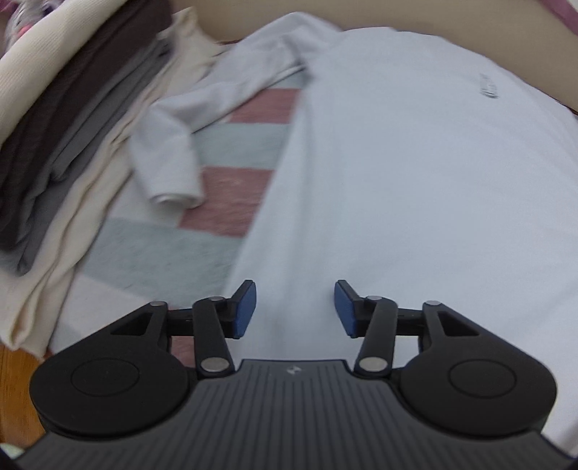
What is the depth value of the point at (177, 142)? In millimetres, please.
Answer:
approximately 216 mm
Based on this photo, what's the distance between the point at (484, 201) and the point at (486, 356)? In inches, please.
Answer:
approximately 6.4 in
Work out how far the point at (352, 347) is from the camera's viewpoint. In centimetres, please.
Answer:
approximately 14.6 cm
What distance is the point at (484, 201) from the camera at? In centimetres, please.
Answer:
approximately 17.0 cm
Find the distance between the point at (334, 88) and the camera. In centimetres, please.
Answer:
approximately 24.4 cm
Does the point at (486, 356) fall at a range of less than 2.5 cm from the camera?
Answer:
no
